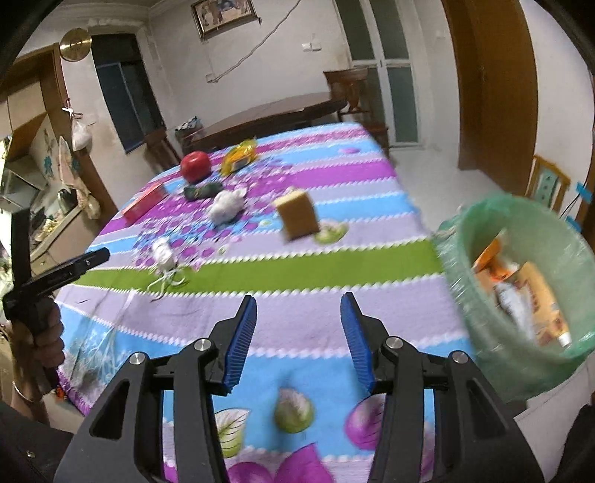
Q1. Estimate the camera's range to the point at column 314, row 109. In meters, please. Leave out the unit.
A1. 1.022

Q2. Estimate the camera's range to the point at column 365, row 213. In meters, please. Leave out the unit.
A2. 0.259

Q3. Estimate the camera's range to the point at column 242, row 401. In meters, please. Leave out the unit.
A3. 0.132

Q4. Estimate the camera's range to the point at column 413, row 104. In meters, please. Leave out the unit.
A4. 1.801

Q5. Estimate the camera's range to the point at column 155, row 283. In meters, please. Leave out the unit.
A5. 0.252

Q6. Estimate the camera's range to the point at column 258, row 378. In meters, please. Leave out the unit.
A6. 0.145

